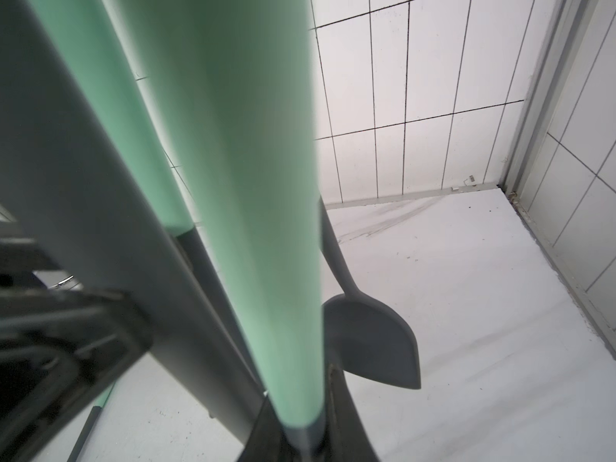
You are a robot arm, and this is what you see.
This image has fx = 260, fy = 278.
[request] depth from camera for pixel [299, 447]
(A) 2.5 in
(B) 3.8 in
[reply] (A) 2.5 in
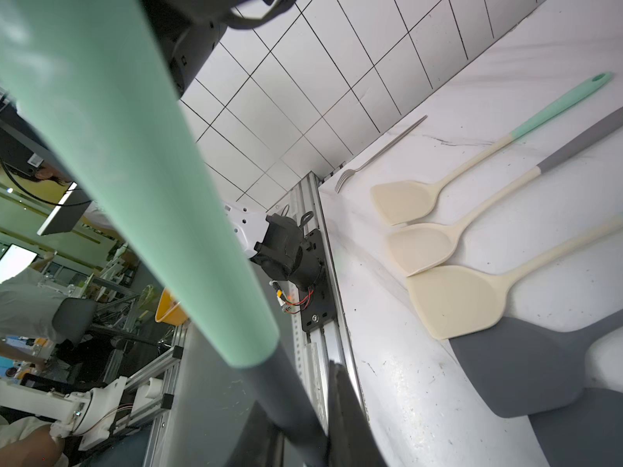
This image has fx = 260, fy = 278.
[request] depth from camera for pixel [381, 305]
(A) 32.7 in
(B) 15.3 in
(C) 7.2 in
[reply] (B) 15.3 in
